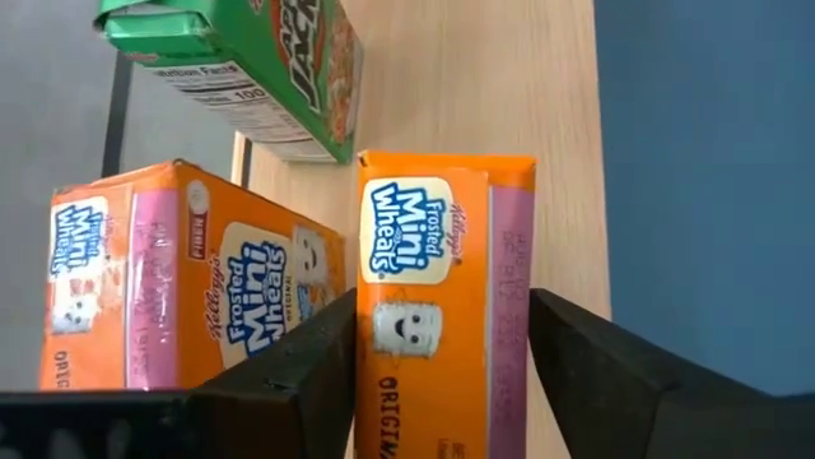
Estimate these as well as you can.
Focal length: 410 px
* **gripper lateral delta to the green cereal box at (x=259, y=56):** left: 0.062 m
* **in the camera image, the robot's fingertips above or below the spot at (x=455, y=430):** above
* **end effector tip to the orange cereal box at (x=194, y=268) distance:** 0.071 m
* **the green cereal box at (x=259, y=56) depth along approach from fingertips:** 0.054 m
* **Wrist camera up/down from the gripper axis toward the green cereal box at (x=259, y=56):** up
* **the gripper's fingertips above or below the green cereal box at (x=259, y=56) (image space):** below
